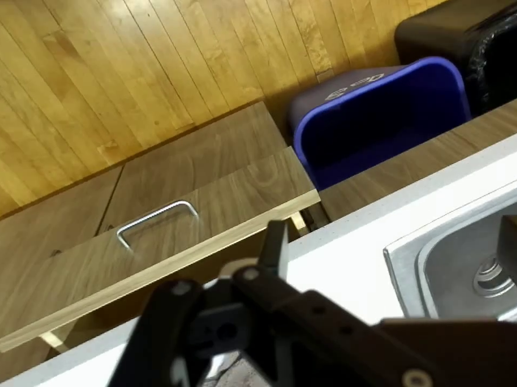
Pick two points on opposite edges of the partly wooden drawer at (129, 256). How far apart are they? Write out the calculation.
Physical span ~ 43.3 cm
Edge pixels: (3, 314), (307, 176)
Span in the image = sqrt((307 - 3)**2 + (314 - 176)**2) = 334 px
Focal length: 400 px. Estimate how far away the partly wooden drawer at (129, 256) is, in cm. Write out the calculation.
Depth = focal length * physical span / span in the image = 400 * 43.3 / 334 = 51.9 cm
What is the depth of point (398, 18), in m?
1.24
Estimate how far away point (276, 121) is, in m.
1.29
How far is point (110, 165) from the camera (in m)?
1.21
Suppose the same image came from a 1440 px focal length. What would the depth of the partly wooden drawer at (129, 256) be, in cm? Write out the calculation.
Depth = focal length * physical span / span in the image = 1440 * 43.3 / 334 = 186.7 cm
